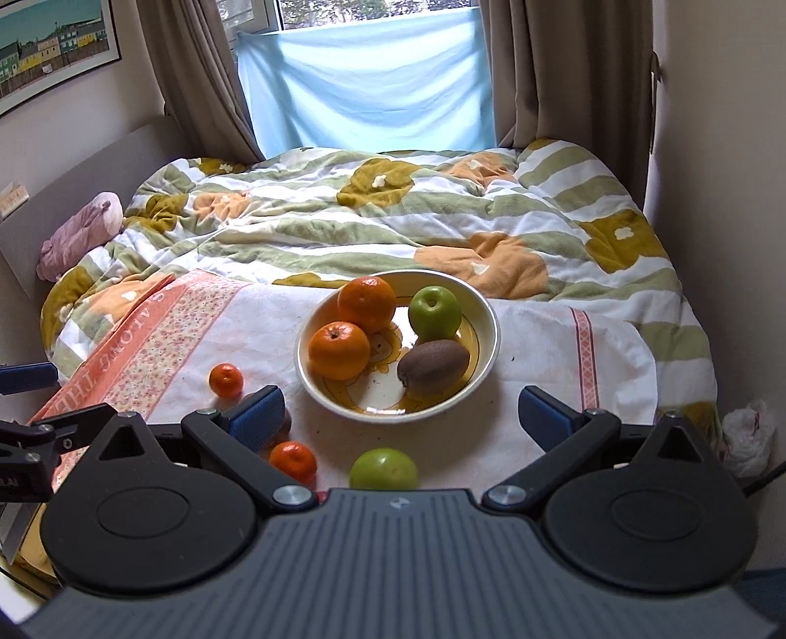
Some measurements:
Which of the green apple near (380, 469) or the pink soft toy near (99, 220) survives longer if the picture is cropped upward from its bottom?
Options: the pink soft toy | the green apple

the pink soft toy

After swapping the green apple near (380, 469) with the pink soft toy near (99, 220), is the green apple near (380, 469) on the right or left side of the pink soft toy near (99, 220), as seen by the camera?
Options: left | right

left

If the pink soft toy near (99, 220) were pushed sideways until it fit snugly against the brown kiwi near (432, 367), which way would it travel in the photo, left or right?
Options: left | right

right

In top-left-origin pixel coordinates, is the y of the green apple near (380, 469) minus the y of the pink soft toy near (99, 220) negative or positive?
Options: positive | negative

positive

